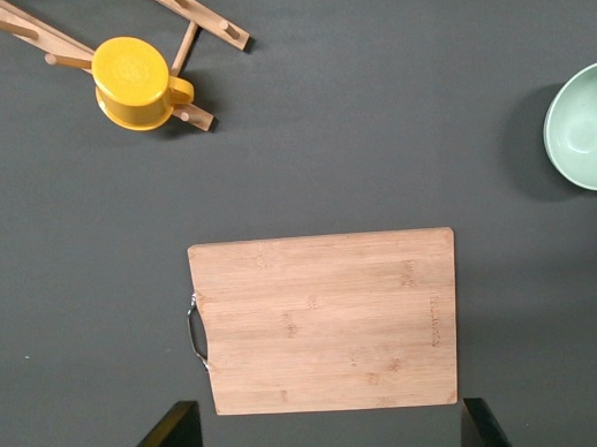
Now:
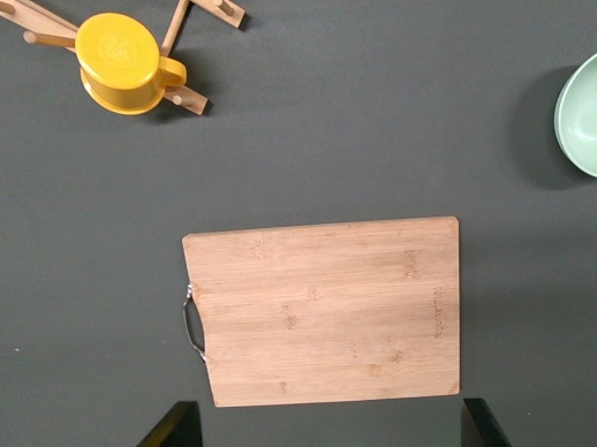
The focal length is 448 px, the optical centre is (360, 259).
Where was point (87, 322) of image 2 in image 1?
[94, 330]
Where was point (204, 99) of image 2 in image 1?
[210, 116]
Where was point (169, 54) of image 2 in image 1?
[179, 74]
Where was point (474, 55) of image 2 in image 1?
[466, 74]
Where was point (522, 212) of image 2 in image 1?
[516, 223]
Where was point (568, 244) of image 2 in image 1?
[562, 255]
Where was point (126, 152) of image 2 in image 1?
[136, 166]
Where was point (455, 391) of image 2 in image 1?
[453, 400]
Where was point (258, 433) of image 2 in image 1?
[259, 442]
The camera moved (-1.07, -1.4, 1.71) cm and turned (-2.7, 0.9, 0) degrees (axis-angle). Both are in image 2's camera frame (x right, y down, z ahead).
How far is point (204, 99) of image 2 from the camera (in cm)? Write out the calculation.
In image 1: (210, 116)
Lens distortion: small
With the camera's turn undone = (210, 116) rotated by (2.7, -0.9, 0) degrees = (200, 92)
Shift in y = 92 - 99 = -7 px, too small to triangulate
Depth by eye ~ 48.8 cm
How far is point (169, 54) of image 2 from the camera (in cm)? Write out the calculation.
In image 1: (179, 74)
Lens distortion: small
With the camera's turn undone = (179, 74) rotated by (2.7, -0.9, 0) degrees = (167, 47)
Shift in y = 47 - 54 = -7 px, too small to triangulate
Depth by eye ~ 48.6 cm
